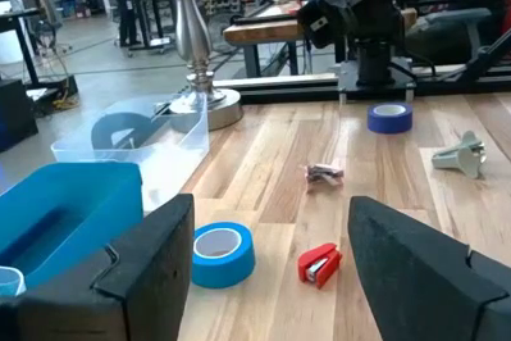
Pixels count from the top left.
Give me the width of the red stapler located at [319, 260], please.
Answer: ~2.7 centimeters.
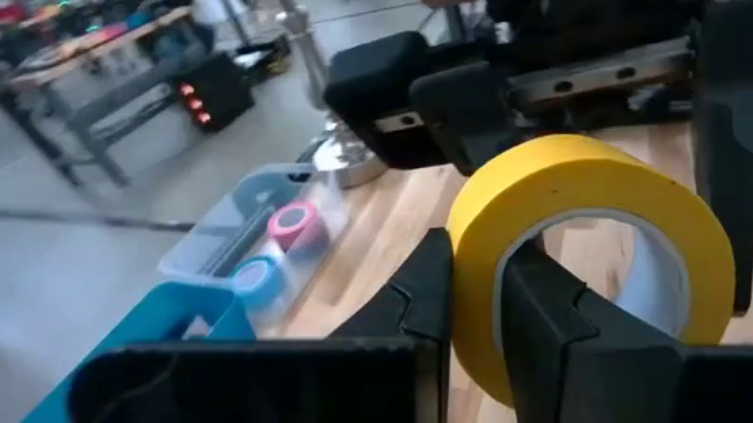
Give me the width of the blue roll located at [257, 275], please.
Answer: ~5.2 centimeters.
